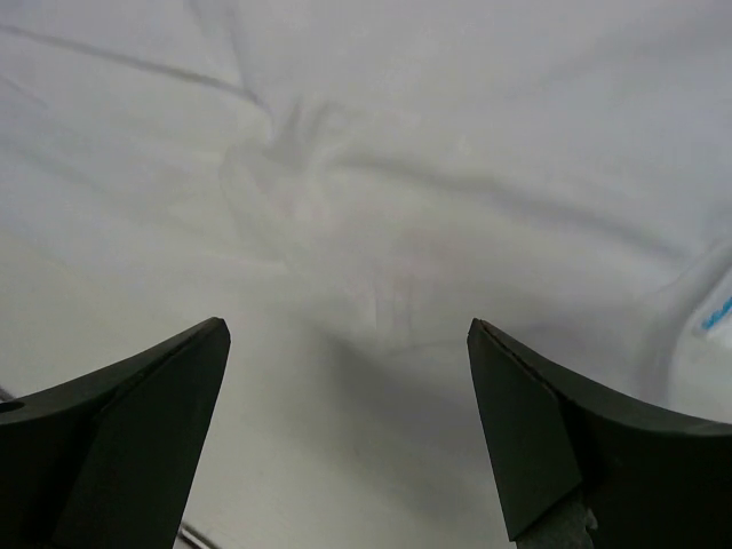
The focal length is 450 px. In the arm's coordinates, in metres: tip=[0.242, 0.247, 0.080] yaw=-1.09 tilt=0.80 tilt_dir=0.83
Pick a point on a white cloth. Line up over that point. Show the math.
White cloth: at (347, 177)
Where the gripper would land: (400, 297)
Offset right in the image: about -0.027 m
Offset up in the image: about 0.056 m
Image right, in the arm's axes = (cos(yaw), sin(yaw)) = (cos(-1.09), sin(-1.09)) = (0.462, -0.887)
Image up, in the arm's axes = (-sin(yaw), cos(yaw)) = (0.887, 0.462)
Move = offset right * image right + offset up * image up = -0.027 * (0.462, -0.887) + 0.056 * (0.887, 0.462) = (0.037, 0.050) m
Goal = tip + move = (0.242, 0.247) + (0.037, 0.050) = (0.279, 0.297) m
Length of the move = sqrt(0.037^2 + 0.050^2) = 0.062 m
Lined up to begin with (within 0.02 m)? 0.062 >= 0.02, so no
